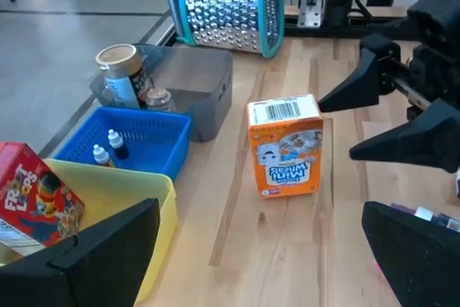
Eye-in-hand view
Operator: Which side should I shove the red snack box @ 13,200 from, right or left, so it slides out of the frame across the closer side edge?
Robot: Right
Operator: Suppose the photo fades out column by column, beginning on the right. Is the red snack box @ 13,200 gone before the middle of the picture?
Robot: No
